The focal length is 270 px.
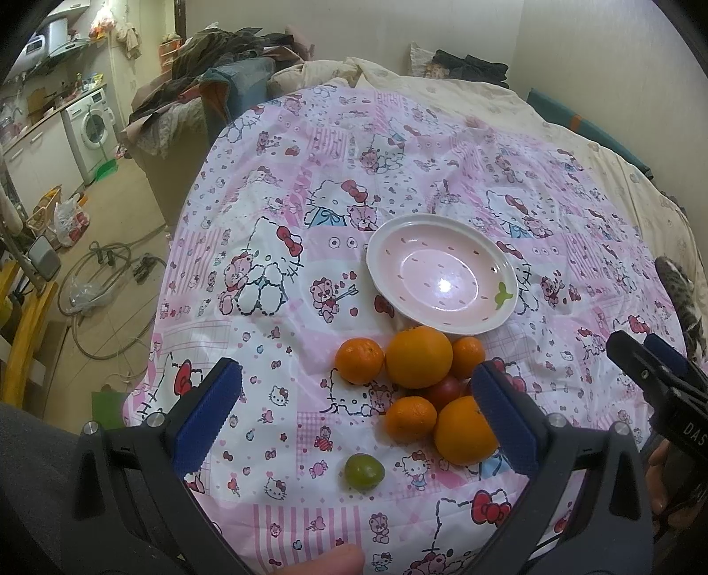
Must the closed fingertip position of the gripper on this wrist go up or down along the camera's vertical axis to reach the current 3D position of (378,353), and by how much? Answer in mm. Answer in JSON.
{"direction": "down", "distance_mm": 26}

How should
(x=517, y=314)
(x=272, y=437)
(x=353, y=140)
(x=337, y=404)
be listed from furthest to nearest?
(x=353, y=140)
(x=517, y=314)
(x=337, y=404)
(x=272, y=437)

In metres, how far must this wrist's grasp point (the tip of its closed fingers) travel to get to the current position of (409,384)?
0.117

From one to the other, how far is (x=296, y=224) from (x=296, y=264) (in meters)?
0.072

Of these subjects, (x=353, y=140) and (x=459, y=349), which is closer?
(x=459, y=349)

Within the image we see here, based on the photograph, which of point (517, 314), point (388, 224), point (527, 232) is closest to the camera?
point (517, 314)

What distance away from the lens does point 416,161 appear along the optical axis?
0.510 m

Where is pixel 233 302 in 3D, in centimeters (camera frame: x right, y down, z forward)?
(-12.5, 1.9, 25.9)

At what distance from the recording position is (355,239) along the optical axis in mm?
347

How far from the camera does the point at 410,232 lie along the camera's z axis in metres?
0.375

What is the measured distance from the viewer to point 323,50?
3.434 feet

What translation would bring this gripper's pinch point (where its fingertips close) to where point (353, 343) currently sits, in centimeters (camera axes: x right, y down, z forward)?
(-0.1, 1.8, 10.7)

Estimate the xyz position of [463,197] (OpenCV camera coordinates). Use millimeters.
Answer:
(200, -161, 461)

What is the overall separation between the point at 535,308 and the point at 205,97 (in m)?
0.636

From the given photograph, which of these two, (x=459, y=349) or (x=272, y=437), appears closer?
(x=272, y=437)

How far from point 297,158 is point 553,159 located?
0.799 metres

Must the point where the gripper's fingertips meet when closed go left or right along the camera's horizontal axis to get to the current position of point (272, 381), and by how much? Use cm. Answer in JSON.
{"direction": "left", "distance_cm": 7.2}

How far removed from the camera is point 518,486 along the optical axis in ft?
0.526

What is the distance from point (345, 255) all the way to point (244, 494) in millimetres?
275

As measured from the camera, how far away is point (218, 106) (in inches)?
14.91

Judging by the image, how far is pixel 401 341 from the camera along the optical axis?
23.6cm

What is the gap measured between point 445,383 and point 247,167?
442 millimetres

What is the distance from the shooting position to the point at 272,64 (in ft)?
2.055

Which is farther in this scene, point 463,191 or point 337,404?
point 463,191

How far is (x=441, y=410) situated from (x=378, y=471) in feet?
0.252

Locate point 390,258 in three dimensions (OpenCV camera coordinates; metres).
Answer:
(0.044, -0.033, 0.345)

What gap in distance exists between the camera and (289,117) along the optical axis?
0.483m
